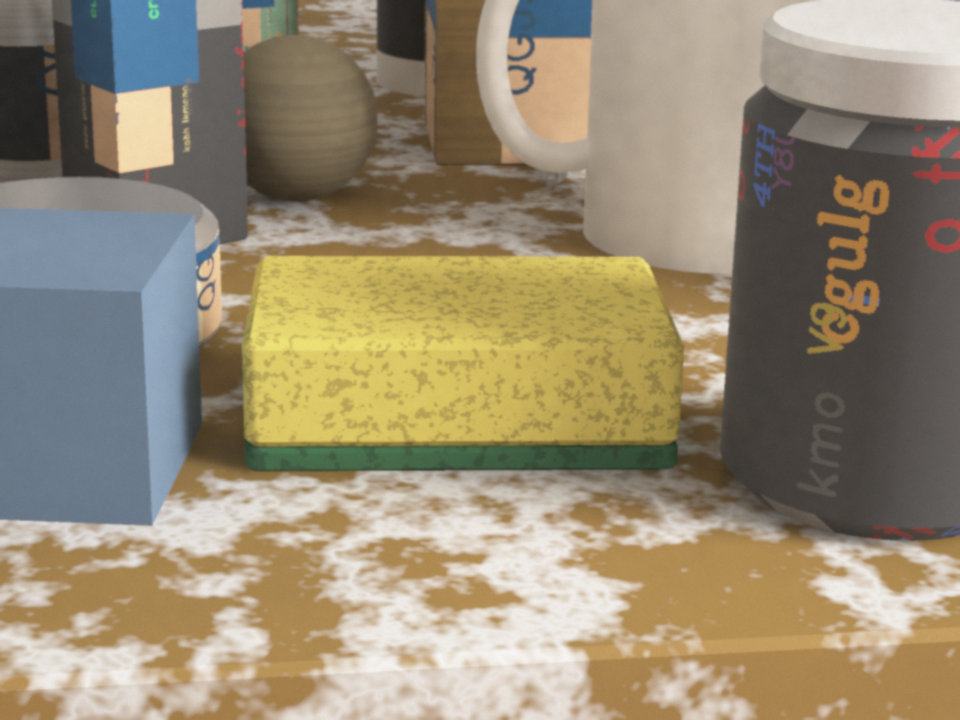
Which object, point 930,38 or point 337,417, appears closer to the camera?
point 930,38

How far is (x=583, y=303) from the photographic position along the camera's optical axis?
457 mm

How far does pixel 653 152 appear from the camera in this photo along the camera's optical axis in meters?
0.581

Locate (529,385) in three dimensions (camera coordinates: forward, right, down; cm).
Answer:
(43.5, 1.1, 0.6)

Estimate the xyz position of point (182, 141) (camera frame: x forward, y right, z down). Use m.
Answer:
(0.584, -0.092, -0.068)

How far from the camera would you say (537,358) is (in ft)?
1.420

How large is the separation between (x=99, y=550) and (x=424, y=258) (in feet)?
0.423

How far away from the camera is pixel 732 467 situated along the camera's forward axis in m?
0.429

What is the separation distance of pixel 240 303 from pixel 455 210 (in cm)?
11.9

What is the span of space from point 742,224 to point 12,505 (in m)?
0.172

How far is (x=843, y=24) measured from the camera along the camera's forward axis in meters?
0.400

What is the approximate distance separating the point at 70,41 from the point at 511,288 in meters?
0.194

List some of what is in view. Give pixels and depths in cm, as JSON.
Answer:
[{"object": "ball", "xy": [305, 117], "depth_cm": 62.0}]

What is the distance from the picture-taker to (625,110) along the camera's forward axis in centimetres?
58.4

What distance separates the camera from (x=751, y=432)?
1.373ft

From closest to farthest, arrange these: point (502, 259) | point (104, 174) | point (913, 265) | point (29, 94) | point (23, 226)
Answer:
point (913, 265)
point (23, 226)
point (502, 259)
point (104, 174)
point (29, 94)

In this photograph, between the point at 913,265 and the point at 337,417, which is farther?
the point at 337,417

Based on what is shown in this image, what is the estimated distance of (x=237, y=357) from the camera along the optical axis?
51.0 cm
